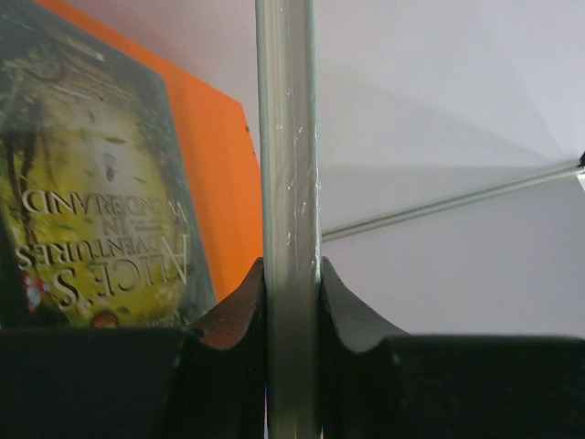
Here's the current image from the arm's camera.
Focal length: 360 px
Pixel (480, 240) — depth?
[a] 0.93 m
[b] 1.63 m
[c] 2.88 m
[a] 0.93 m
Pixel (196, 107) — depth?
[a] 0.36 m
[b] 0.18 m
[a] 0.36 m
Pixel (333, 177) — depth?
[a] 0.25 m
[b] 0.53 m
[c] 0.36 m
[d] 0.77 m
[d] 0.77 m
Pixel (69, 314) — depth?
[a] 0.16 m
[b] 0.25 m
[a] 0.16 m
